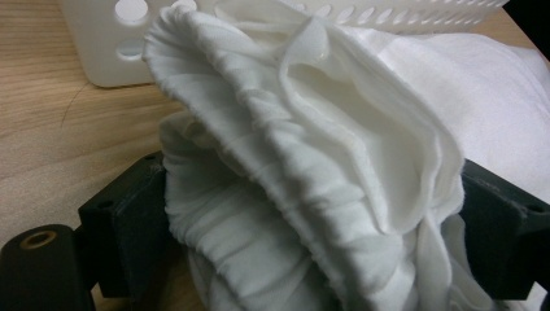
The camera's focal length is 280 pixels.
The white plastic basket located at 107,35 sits 84 mm from the camera.
